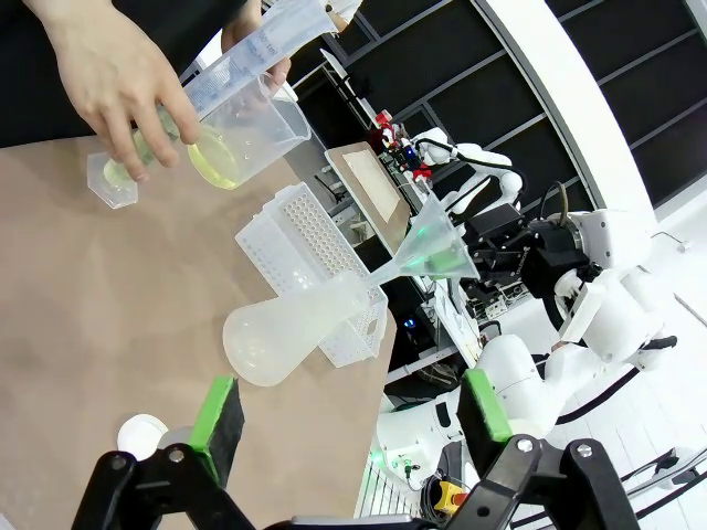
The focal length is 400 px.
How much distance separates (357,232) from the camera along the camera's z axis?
2.775 meters

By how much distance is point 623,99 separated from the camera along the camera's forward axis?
11.133 ft

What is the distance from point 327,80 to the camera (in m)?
4.103

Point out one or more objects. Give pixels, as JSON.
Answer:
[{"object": "cylinder", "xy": [238, 61]}, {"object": "tilted beaker", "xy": [249, 116]}]

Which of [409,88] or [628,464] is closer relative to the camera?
[628,464]

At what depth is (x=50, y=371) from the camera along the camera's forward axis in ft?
0.792

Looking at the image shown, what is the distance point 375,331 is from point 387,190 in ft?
5.636

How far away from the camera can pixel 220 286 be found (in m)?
0.489

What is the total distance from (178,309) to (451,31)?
14.210 ft

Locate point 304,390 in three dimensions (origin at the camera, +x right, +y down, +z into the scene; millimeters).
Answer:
(-66, 161, 529)

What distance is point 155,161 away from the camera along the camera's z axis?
0.486m

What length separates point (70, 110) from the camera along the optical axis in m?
0.324

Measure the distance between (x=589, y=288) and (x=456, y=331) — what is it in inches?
68.41

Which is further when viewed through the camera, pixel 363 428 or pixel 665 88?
pixel 665 88

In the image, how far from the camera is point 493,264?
0.413m

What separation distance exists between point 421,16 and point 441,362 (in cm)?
352.3

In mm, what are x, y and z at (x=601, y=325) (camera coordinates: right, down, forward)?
(322, 68, 446)

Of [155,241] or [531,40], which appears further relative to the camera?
[531,40]
